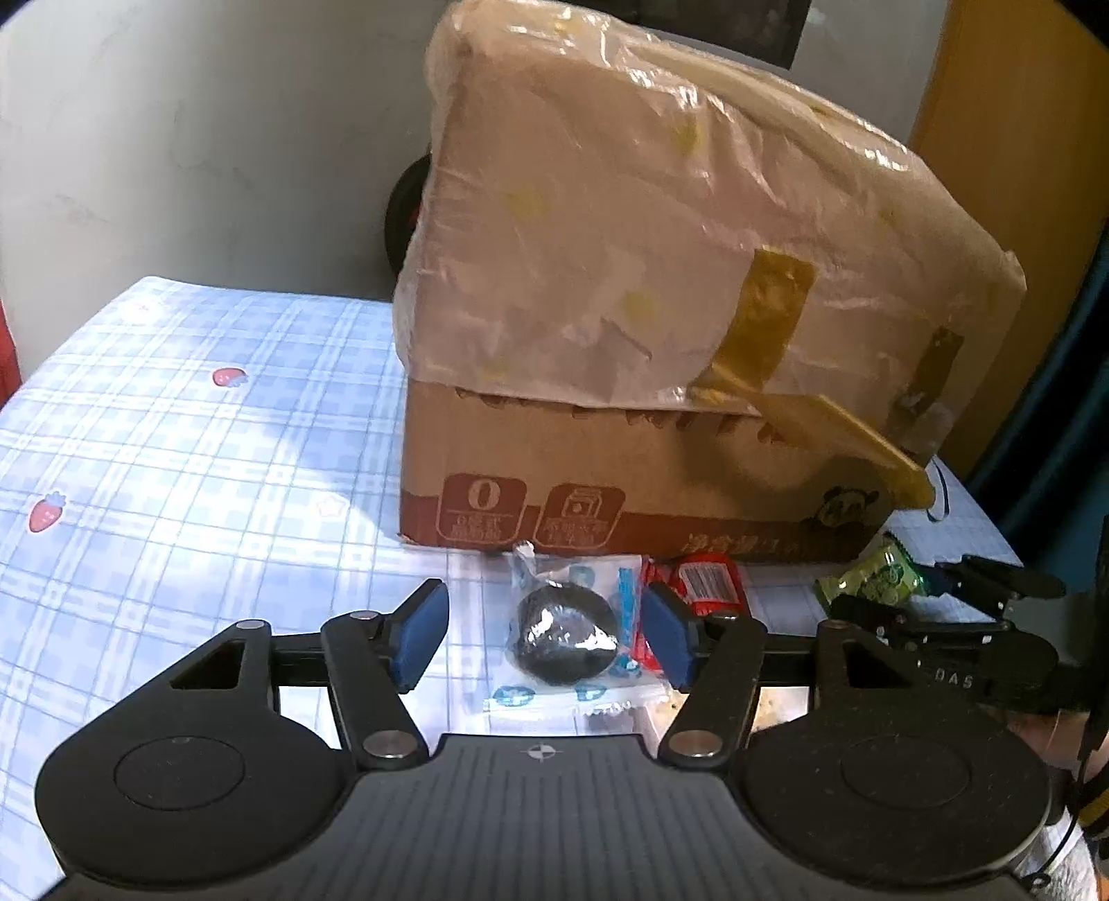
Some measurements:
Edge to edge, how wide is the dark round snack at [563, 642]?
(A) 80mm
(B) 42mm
B
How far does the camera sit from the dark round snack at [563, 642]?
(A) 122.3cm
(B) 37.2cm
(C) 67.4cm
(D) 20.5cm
D
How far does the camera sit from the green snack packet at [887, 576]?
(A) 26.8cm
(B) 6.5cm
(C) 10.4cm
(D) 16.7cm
A
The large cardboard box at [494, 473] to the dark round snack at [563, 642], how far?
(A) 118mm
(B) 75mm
B
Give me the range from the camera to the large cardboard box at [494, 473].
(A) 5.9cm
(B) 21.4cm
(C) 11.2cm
B
